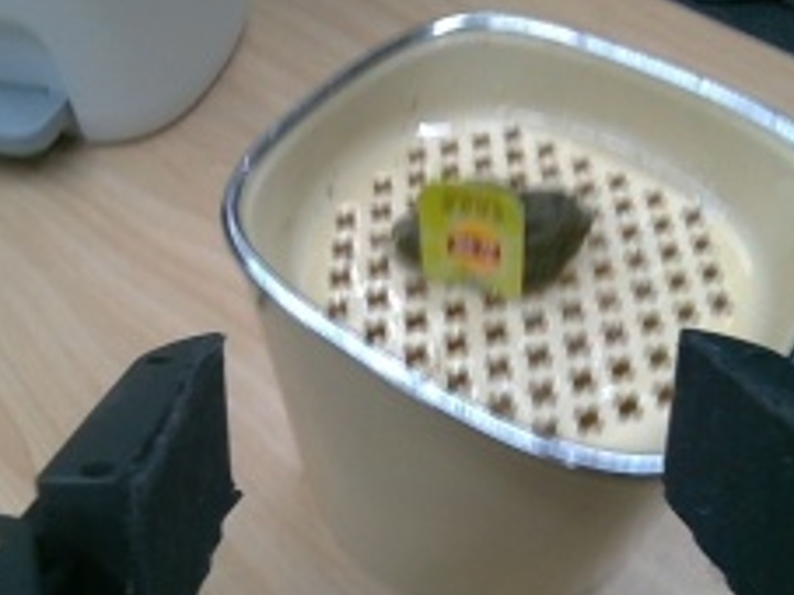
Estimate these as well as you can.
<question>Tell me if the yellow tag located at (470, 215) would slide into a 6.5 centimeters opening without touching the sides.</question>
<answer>Yes</answer>
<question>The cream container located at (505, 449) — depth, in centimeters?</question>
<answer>16 centimeters</answer>
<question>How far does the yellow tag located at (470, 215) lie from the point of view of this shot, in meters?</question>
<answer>0.19 meters</answer>
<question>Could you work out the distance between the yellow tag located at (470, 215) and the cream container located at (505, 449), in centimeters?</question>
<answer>6 centimeters</answer>
